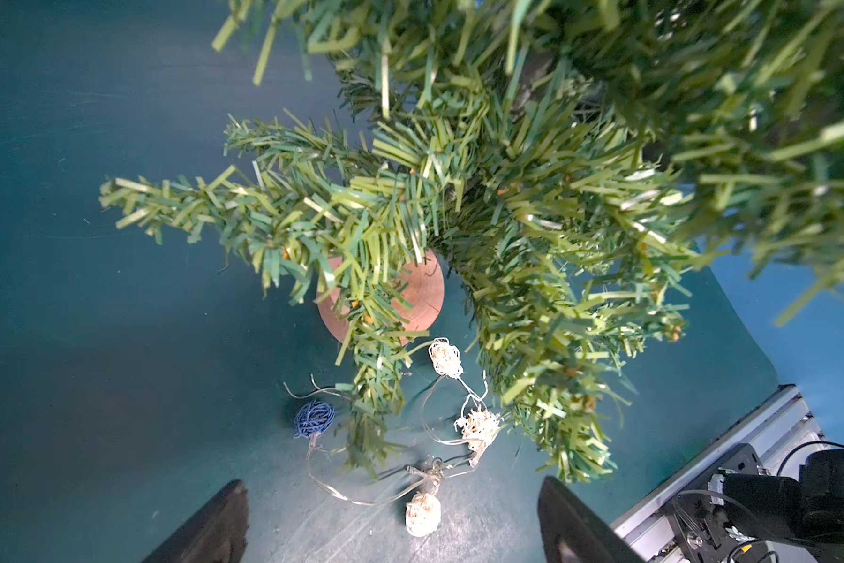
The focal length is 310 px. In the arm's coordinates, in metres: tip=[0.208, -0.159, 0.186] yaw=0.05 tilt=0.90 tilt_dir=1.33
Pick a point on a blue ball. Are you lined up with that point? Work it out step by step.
Blue ball: pixel (314, 417)
Spot straight below the gripper: (318, 454)
Offset right in the image ≈ -0.008 m
Offset up in the image ≈ 0.023 m
Image right, in the arm's axes = (cos(yaw), sin(yaw)) = (cos(0.05), sin(0.05)) = (0.999, 0.050)
Image up, in the arm's axes = (-sin(yaw), cos(yaw)) = (-0.050, 0.999)
Move = offset right * image right + offset up * image up = -0.008 * (0.999, 0.050) + 0.023 * (-0.050, 0.999) = (-0.009, 0.023) m
Target = tip + move = (0.208, -0.159) + (-0.009, 0.023) = (0.199, -0.136) m
Length of the move = sqrt((-0.009)^2 + 0.023^2) = 0.025 m
Lined up (within 0.02 m)? 0.025 >= 0.02, so no
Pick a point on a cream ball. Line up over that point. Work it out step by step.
Cream ball: pixel (422, 514)
Spot straight below the gripper: (318, 454)
Offset right in the image ≈ 0.081 m
Offset up in the image ≈ -0.042 m
Image right, in the arm's axes = (cos(yaw), sin(yaw)) = (cos(0.05), sin(0.05)) = (0.999, 0.050)
Image up, in the arm's axes = (-sin(yaw), cos(yaw)) = (-0.050, 0.999)
Move = offset right * image right + offset up * image up = 0.081 * (0.999, 0.050) + (-0.042) * (-0.050, 0.999) = (0.083, -0.038) m
Target = tip + move = (0.208, -0.159) + (0.083, -0.038) = (0.291, -0.197) m
Length of the move = sqrt(0.083^2 + (-0.038)^2) = 0.091 m
Already lined up (within 0.02 m)? 0.091 >= 0.02, so no
